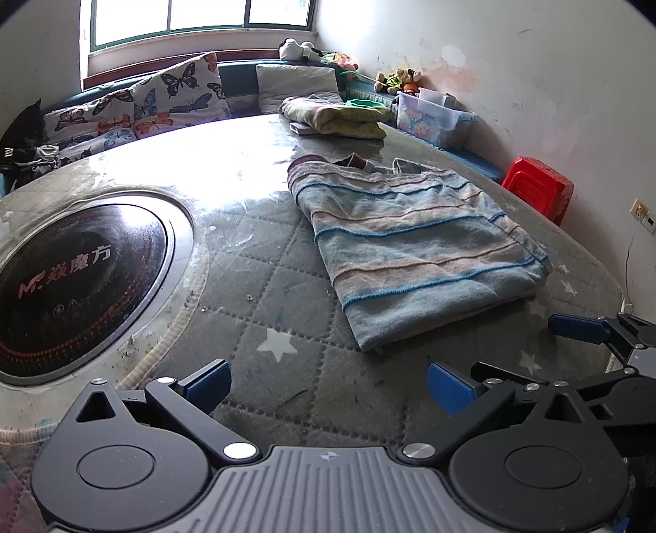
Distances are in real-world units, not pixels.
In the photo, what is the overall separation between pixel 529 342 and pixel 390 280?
127mm

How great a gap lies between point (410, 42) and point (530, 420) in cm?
239.1

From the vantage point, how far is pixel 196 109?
60.38 inches

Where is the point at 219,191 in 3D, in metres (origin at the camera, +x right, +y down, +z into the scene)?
(-0.118, -0.082, 0.311)

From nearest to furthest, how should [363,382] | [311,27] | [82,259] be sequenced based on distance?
[363,382] < [82,259] < [311,27]

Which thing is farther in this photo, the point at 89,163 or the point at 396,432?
the point at 89,163

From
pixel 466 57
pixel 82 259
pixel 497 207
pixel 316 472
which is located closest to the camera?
pixel 316 472

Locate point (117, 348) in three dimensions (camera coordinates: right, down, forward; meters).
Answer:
(-0.137, 0.051, 0.158)

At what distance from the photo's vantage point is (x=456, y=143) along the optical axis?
5.282 feet

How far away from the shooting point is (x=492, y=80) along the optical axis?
53.05 inches

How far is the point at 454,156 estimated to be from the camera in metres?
1.493

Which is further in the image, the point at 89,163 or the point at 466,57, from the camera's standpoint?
the point at 466,57

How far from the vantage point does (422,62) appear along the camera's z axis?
66.81 inches

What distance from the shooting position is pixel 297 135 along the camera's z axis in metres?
0.486

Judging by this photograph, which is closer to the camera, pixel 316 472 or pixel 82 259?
pixel 316 472

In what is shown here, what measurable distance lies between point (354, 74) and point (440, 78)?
0.725 meters

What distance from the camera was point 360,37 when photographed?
2036 mm

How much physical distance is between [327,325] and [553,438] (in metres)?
0.154

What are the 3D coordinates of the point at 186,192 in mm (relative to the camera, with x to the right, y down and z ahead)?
(-157, -85, 307)

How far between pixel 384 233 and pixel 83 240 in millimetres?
294

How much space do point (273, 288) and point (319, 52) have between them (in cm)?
242.3

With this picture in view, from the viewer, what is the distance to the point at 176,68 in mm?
1365

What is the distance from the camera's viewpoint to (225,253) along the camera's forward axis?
236 mm
